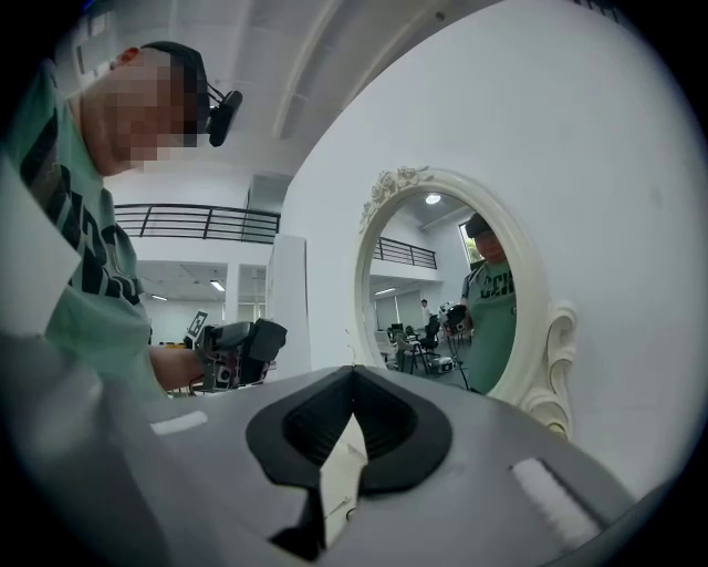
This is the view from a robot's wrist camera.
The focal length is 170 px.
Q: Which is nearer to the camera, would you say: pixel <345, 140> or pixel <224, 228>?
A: pixel <345, 140>
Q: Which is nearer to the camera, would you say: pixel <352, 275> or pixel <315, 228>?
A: pixel <352, 275>
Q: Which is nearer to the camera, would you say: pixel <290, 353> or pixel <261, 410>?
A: pixel <261, 410>
